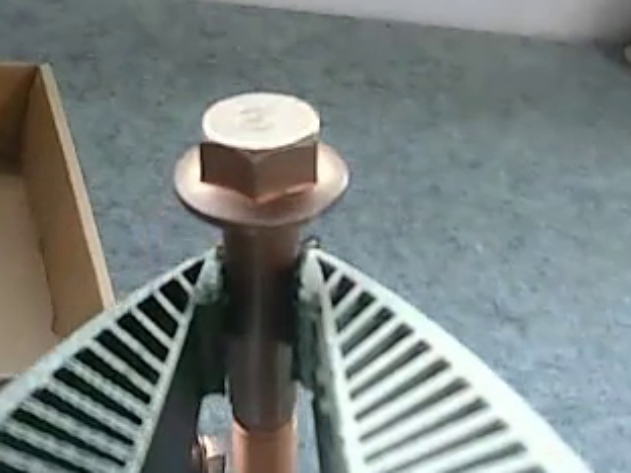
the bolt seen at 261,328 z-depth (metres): 0.129
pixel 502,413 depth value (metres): 0.098
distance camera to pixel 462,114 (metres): 0.549
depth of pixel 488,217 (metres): 0.481
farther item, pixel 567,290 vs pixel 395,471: pixel 567,290
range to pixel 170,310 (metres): 0.120
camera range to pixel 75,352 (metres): 0.109
